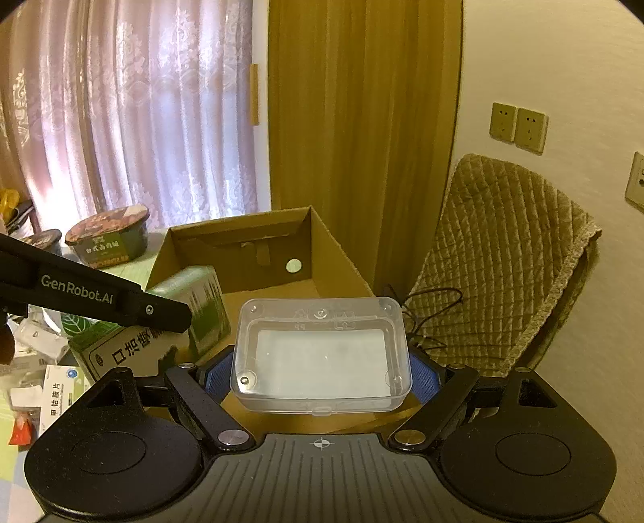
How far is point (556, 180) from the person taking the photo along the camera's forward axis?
1.419ft

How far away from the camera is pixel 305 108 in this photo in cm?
59.5

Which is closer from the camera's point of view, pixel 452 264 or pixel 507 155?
pixel 507 155

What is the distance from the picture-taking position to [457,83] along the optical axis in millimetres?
619

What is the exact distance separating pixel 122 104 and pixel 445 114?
140.2 centimetres

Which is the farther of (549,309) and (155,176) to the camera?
(155,176)

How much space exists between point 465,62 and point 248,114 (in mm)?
1020

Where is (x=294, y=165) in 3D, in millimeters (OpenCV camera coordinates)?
(-60, -264, 668)

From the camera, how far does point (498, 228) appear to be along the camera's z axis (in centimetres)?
55.5

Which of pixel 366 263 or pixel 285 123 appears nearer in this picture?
pixel 285 123

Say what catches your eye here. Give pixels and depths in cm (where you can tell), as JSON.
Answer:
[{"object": "cardboard box", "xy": [241, 245], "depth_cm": 42.5}, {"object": "clear plastic case", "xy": [322, 354]}]

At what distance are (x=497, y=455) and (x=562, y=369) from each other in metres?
0.64

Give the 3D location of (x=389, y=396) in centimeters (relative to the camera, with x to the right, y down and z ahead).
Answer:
(2.8, 4.8, 11.3)

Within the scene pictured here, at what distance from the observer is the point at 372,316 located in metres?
0.14

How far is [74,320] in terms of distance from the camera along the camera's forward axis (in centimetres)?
35.5

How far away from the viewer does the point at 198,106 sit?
1.18 meters

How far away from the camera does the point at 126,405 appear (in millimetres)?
62

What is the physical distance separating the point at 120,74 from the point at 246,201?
990mm
